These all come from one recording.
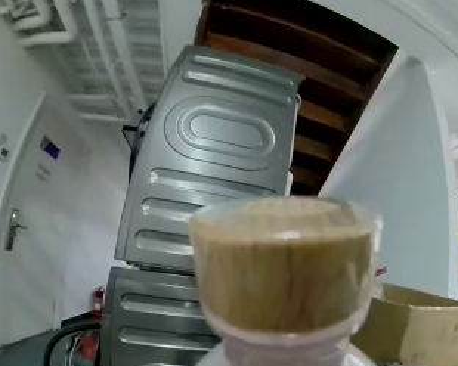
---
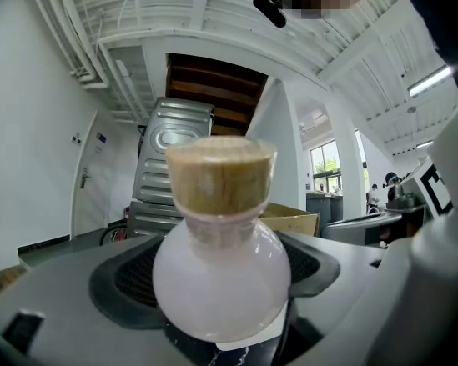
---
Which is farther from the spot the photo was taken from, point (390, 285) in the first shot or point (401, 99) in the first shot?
point (401, 99) in the first shot
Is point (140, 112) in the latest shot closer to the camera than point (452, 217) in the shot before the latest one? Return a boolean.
false
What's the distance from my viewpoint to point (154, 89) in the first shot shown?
2.41 m
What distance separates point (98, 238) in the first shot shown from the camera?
2.80 m
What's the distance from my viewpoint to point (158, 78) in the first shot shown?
2.27 m
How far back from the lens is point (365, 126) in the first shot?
1.65 m
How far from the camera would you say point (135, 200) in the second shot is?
0.70 m
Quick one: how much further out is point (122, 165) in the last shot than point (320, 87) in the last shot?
1.21 m
